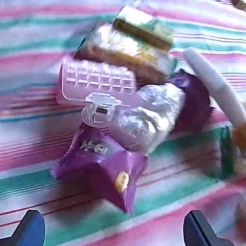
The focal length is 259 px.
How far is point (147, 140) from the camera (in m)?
0.208
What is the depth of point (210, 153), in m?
0.261
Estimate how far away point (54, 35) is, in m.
0.259
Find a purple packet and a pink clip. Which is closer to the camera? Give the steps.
Purple packet: pixel (99, 167), depth: about 17.8 cm
Pink clip: pixel (96, 82), depth: about 20.9 cm
Depths: 17.8 < 20.9
Answer: purple packet
